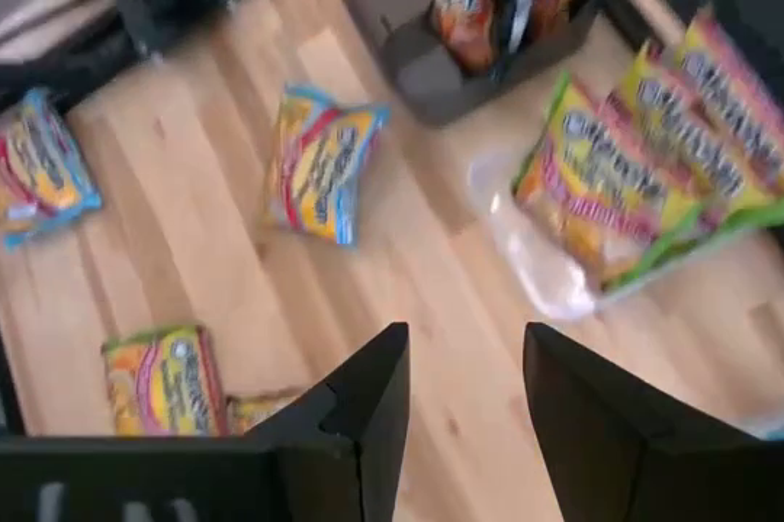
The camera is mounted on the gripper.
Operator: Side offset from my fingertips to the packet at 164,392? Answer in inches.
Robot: 9.9in left.
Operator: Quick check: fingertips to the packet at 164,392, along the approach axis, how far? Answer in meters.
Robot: 0.262m.
